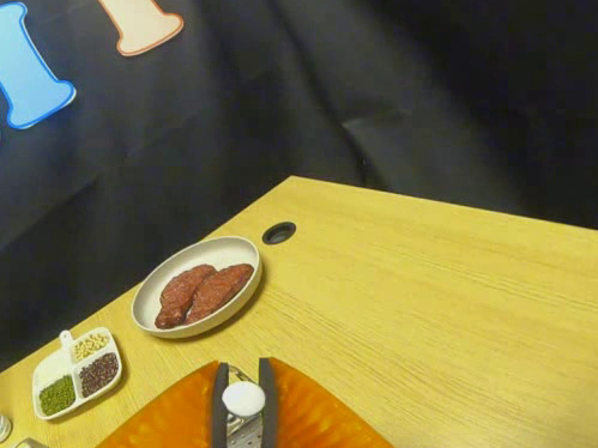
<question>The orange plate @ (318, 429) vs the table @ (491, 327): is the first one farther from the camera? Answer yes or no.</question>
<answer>no</answer>
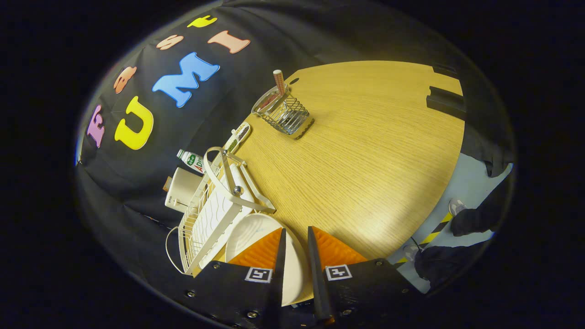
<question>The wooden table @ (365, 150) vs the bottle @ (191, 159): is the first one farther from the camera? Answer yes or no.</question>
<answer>no</answer>
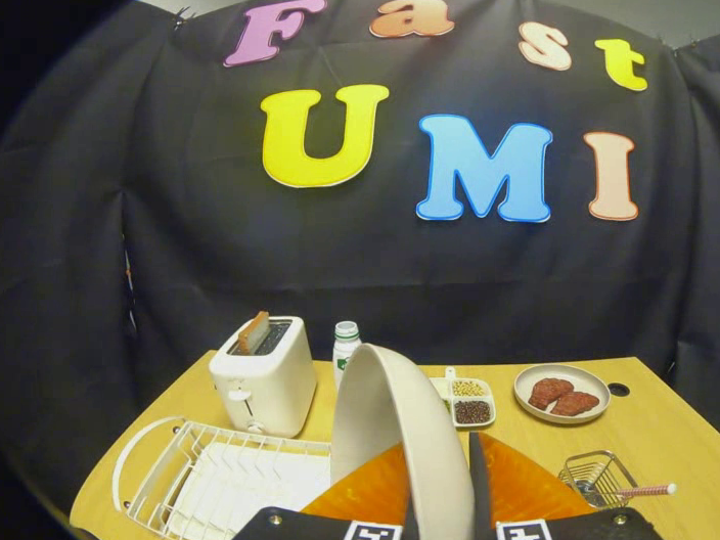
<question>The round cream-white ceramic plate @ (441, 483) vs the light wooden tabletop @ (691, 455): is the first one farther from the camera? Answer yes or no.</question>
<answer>no</answer>
